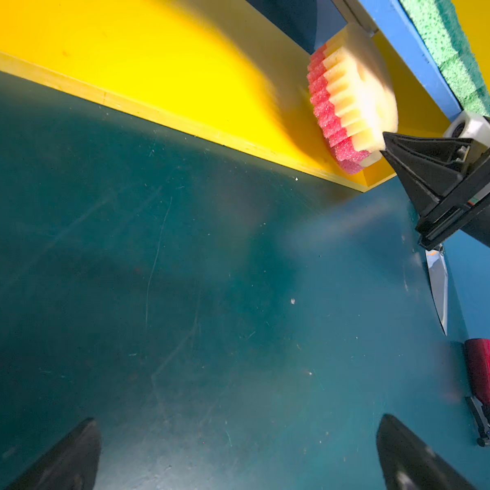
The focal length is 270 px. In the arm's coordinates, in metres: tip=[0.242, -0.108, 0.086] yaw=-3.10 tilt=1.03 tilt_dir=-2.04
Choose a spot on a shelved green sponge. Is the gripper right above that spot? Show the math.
Shelved green sponge: at (433, 14)
Spot straight below the gripper: (145, 416)
Error right in the image ≈ 0.107 m
Error up in the image ≈ 0.227 m
Image right, in the arm's axes = (cos(yaw), sin(yaw)) = (cos(-3.10), sin(-3.10)) = (-0.999, -0.042)
Image up, in the arm's axes = (-sin(yaw), cos(yaw)) = (0.042, -0.999)
Move = error right · image right + error up · image up = 0.107 · (-0.999, -0.042) + 0.227 · (0.042, -0.999) = (-0.097, -0.231) m
Goal = tip + move = (0.242, -0.108) + (-0.097, -0.231) = (0.145, -0.339) m
Distance to move = √((-0.097)² + (-0.231)²) = 0.251 m
Lined up (within 0.02 m)? 0.251 ≥ 0.02, so no
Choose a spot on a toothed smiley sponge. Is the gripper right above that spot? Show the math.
Toothed smiley sponge: at (354, 103)
Spot straight below the gripper: (145, 416)
Error right in the image ≈ 0.111 m
Error up in the image ≈ 0.215 m
Image right, in the arm's axes = (cos(yaw), sin(yaw)) = (cos(-3.10), sin(-3.10)) = (-0.999, -0.042)
Image up, in the arm's axes = (-sin(yaw), cos(yaw)) = (0.042, -0.999)
Move = error right · image right + error up · image up = 0.111 · (-0.999, -0.042) + 0.215 · (0.042, -0.999) = (-0.102, -0.219) m
Goal = tip + move = (0.242, -0.108) + (-0.102, -0.219) = (0.140, -0.327) m
Distance to move = √((-0.102)² + (-0.219)²) = 0.242 m
Lined up (within 0.02 m)? 0.242 ≥ 0.02, so no
